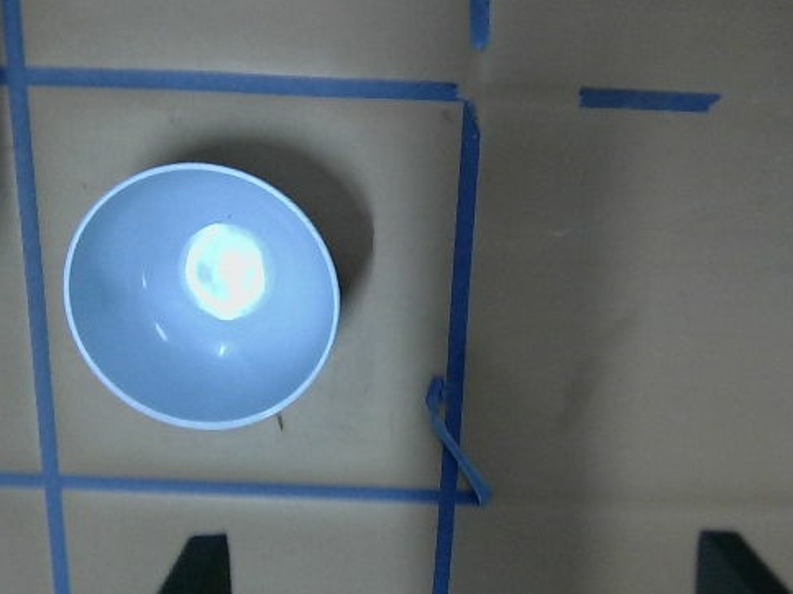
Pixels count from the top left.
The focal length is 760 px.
Query: What is the depth value of the blue bowl?
Result: About 42.7 cm.
Query: What would you say the width of the blue bowl is?
Result: About 13.7 cm.
